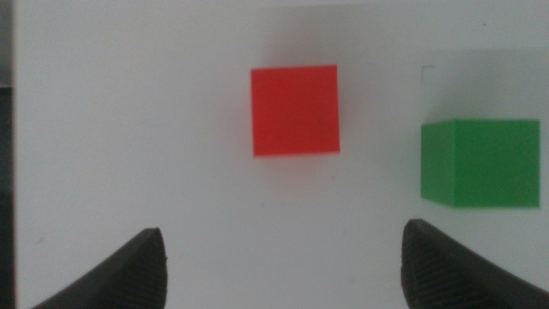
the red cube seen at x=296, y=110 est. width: 4.9 centimeters
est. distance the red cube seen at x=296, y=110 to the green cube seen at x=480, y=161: 10.8 centimeters
